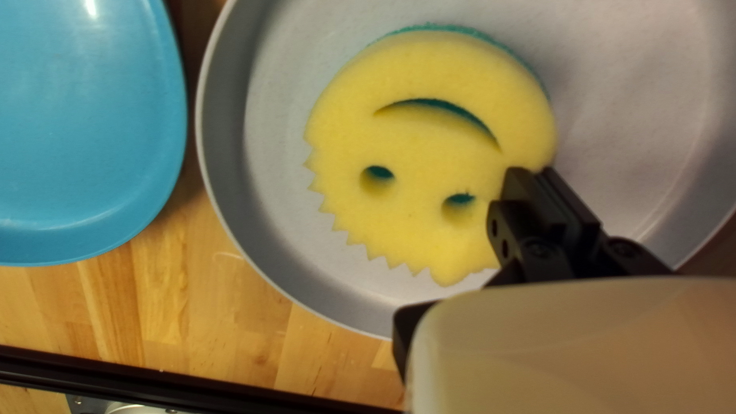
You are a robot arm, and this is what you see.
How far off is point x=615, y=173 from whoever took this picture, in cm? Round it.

Close to 21 cm.

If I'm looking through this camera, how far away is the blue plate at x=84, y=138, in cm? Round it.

Depth: 21 cm.

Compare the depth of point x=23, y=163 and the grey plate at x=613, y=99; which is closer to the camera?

Should be the grey plate at x=613, y=99.

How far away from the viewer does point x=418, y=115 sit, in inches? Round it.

It's roughly 6 in from the lens.

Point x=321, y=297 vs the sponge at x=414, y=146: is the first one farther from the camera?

yes

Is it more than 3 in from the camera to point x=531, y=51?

yes

